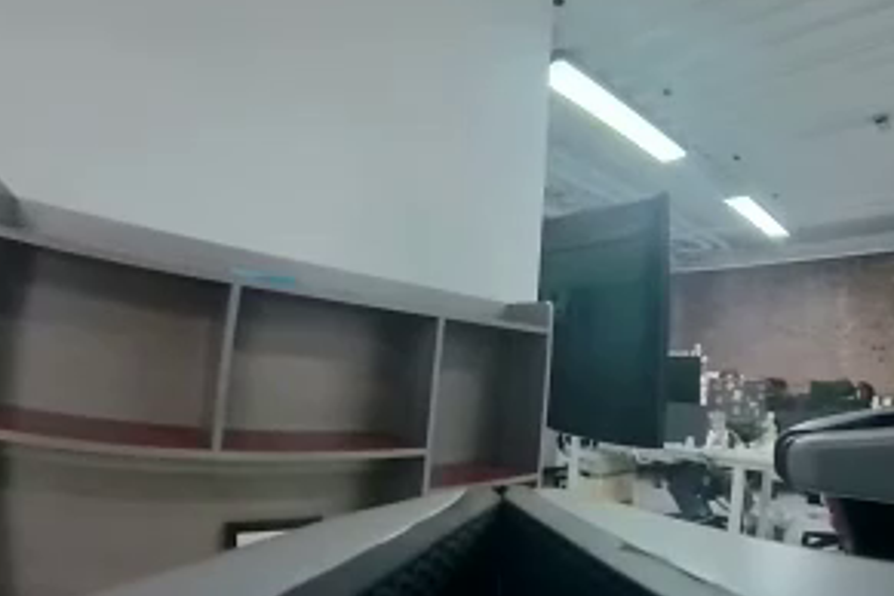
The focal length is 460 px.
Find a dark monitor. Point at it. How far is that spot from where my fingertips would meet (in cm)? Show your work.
Where the fingertips would meet: pixel (522, 459), depth ≈ 11.0 cm
Dark monitor: pixel (606, 311), depth ≈ 132.6 cm
Ahead = object depth - fingertip depth = 132.6 - 11.0 = 121.6 cm
Right of the fingertips ≈ 33.2 cm
Down from the fingertips ≈ 13.7 cm
Straight-line distance = √(ahead² + right² + down²) = √(121.6² + 33.2² + 13.7²) = 126.8 cm
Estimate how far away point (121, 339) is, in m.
0.528
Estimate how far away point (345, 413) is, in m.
0.731
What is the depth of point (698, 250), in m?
4.833
